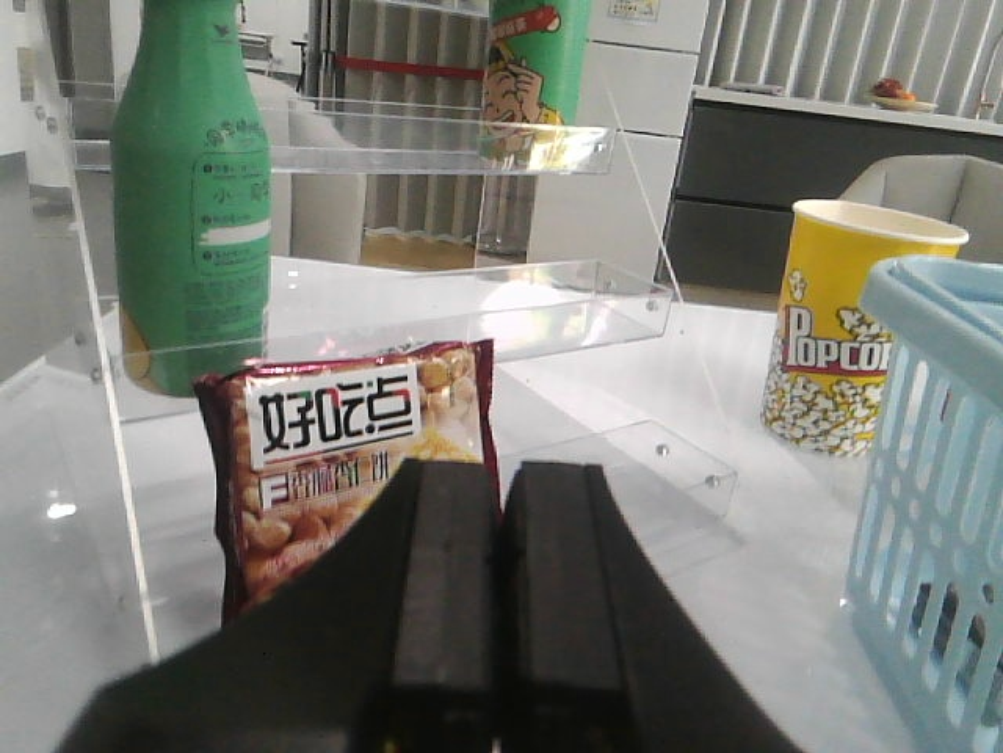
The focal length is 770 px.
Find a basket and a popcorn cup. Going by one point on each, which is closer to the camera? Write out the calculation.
Basket: at (925, 581), depth ≈ 34.7 cm
Popcorn cup: at (831, 352), depth ≈ 56.9 cm
Comparison: 34.7 < 56.9
Closer to the camera: basket
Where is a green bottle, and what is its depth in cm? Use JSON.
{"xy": [190, 141], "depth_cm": 31.7}
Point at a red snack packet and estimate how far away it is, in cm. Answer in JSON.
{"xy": [307, 438], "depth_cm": 33.4}
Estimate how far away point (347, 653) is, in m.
0.070
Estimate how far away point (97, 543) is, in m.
0.410
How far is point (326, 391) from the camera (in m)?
0.338
